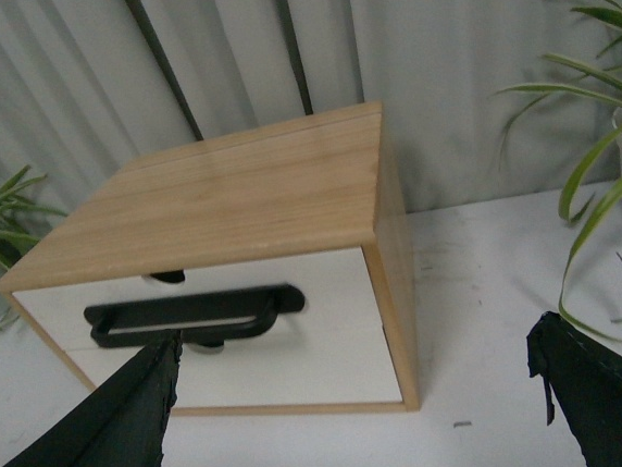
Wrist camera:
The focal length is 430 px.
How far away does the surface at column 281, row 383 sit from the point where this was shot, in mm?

About 403 millimeters

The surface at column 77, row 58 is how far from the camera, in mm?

About 553 millimeters

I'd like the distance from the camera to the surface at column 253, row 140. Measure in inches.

About 19.8 inches

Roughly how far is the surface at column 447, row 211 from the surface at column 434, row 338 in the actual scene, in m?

About 0.236 meters

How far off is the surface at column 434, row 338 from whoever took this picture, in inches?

About 18.3 inches

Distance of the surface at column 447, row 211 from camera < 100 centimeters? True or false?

True

